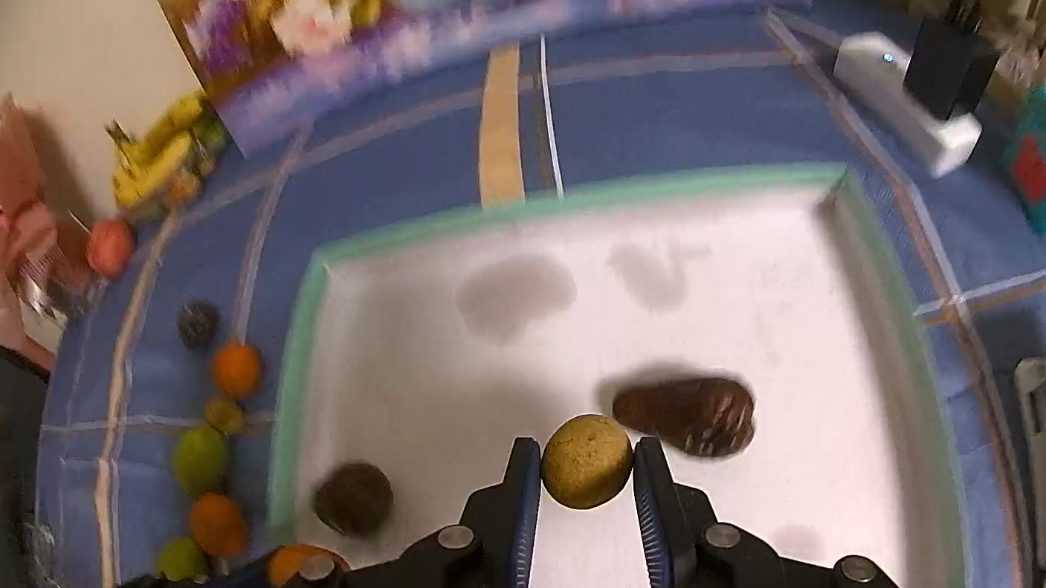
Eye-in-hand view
Suppose each object is pasted where the other one was. Is the power strip now to the right or left of the small yellow-brown round fruit near x=586, y=470? Return JSON. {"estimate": "left"}
Of the two ends of the x-interval covering the power strip and the small yellow-brown round fruit near x=586, y=470, which, right or left, is set by the small yellow-brown round fruit near x=586, y=470? Return JSON. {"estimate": "left"}
If the photo were flipped upside down, which of the power strip or the small yellow-brown round fruit near x=586, y=470 would end up nearer the bottom edge? Return JSON. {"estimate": "the power strip"}
If the robot collected items in top-down order as shown in the photo, which of the power strip or the small yellow-brown round fruit near x=586, y=470 would be collected later? Return JSON. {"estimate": "the small yellow-brown round fruit"}
If the true camera distance of the power strip were mistakenly recorded as the distance of the small yellow-brown round fruit near x=586, y=470, would the recorded value for the small yellow-brown round fruit near x=586, y=470 be too low or too high? Return JSON. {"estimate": "too high"}
